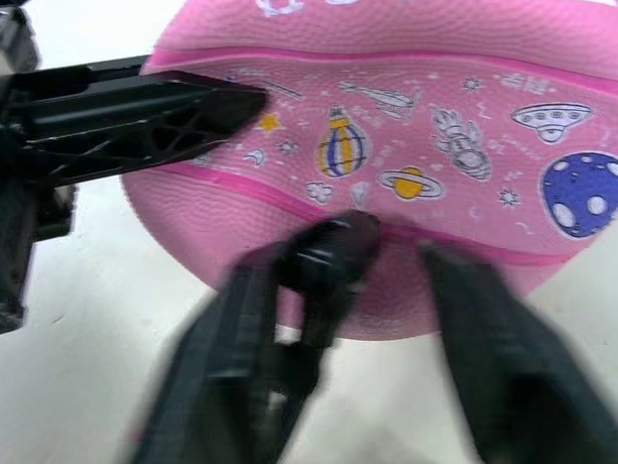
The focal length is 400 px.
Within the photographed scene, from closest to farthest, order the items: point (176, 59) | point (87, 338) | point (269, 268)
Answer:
point (269, 268)
point (176, 59)
point (87, 338)

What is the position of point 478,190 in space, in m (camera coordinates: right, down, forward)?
(0.049, -0.012, 0.114)

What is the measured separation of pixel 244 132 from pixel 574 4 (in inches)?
3.46

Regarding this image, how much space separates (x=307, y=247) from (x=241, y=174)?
44 millimetres

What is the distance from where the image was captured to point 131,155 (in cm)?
11.7

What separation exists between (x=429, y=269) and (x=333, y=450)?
0.132 metres

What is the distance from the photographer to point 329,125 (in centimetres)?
12.3

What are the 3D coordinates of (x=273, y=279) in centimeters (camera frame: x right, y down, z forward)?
(-0.7, 1.0, 8.2)

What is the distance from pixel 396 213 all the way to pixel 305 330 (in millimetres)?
48

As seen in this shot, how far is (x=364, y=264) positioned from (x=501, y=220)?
0.147ft

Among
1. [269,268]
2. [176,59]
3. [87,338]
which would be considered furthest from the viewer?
[87,338]

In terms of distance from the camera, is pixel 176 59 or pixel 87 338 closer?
pixel 176 59

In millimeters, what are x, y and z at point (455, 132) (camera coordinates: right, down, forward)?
(41, -28, 110)

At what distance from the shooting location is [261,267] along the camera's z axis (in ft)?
0.275

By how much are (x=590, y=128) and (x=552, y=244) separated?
0.099 feet

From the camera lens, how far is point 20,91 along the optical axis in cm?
11.0

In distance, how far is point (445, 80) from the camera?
10.0 cm

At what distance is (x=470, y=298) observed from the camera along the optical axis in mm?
74

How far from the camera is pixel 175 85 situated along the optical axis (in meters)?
0.110

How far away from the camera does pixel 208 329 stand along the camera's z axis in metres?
0.068

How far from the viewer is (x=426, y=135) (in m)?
0.115

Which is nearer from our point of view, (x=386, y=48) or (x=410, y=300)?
(x=386, y=48)

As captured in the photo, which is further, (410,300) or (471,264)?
(410,300)
